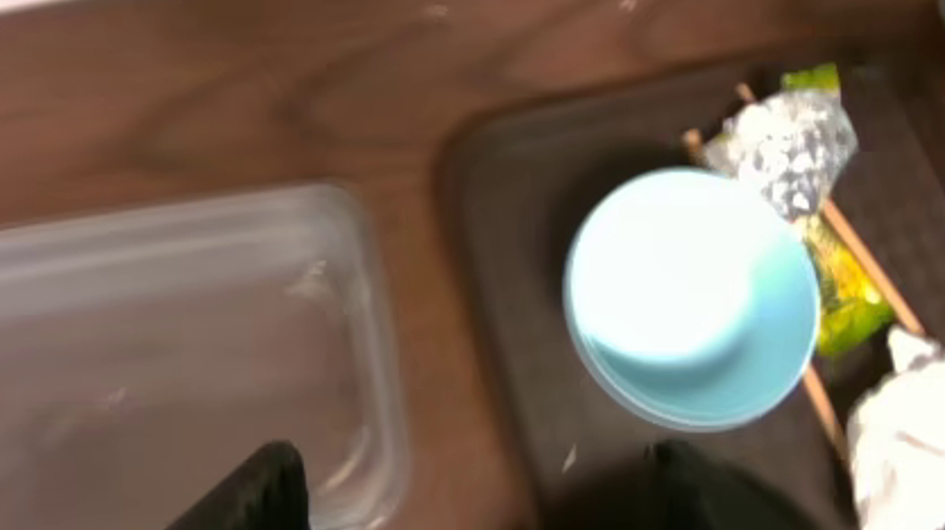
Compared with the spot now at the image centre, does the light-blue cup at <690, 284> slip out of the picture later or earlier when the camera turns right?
Later.
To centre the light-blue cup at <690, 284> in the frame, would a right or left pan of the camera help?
Right.
